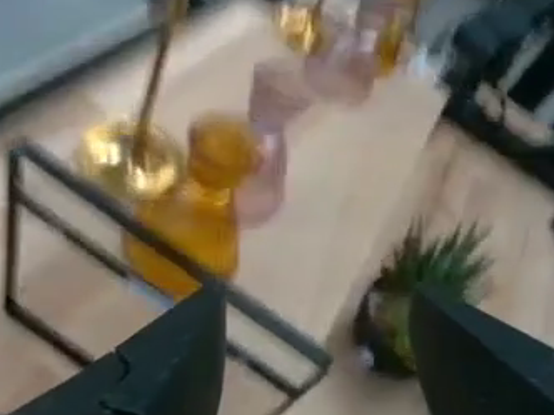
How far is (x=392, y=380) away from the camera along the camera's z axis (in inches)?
18.43

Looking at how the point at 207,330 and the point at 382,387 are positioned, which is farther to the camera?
the point at 382,387

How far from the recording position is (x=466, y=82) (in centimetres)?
77.3

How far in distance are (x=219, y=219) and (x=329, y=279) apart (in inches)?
3.91

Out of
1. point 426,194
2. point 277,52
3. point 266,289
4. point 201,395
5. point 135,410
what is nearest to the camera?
point 135,410

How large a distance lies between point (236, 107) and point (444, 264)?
22.2 cm

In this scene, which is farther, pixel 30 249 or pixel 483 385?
pixel 30 249

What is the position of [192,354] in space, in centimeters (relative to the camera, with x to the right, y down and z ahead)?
(-1.2, 2.1, 7.7)

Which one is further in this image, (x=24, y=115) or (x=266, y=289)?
(x=24, y=115)

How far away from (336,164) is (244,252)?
0.363 ft

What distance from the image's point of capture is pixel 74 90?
0.522 m

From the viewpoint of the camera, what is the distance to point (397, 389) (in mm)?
466

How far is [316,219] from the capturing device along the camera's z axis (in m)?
0.346

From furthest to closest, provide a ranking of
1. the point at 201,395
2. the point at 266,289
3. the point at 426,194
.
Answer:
1. the point at 426,194
2. the point at 266,289
3. the point at 201,395

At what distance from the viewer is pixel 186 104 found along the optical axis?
358mm

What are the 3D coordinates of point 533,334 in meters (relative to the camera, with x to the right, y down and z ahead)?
(0.292, 0.145, 0.615)

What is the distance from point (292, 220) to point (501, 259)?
0.431 meters

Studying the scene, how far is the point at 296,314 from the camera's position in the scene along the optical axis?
296 millimetres

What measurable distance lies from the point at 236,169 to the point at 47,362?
232 millimetres

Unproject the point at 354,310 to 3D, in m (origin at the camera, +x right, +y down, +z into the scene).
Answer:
(0.070, 0.094, 0.493)

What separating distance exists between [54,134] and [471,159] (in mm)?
559

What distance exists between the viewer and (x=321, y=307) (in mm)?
306

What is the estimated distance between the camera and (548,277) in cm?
68.5
